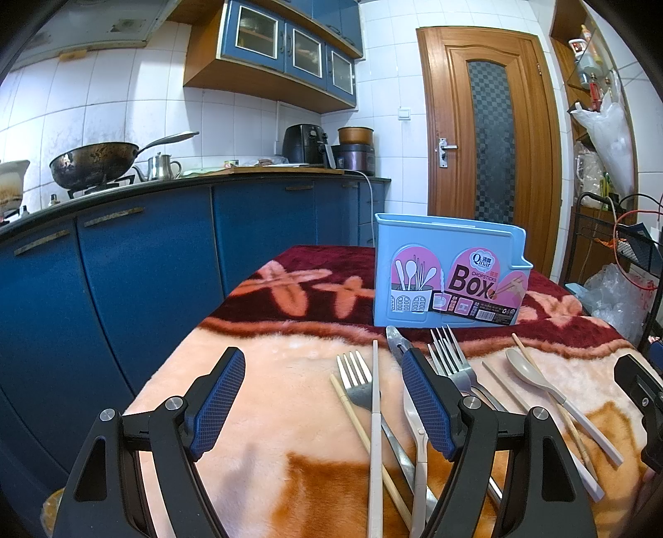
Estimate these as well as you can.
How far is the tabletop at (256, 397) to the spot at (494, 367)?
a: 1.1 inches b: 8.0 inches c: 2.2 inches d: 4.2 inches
b
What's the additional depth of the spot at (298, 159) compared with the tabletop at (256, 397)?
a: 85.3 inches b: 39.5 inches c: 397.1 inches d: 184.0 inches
b
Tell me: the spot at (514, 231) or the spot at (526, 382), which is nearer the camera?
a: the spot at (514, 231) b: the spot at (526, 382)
b
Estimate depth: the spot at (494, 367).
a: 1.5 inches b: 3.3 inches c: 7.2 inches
c
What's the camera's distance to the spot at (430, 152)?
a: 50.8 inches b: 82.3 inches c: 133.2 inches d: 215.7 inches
a
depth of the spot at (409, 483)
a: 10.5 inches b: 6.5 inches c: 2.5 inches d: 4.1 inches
d
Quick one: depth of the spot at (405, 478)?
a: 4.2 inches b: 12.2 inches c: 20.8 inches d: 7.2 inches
a
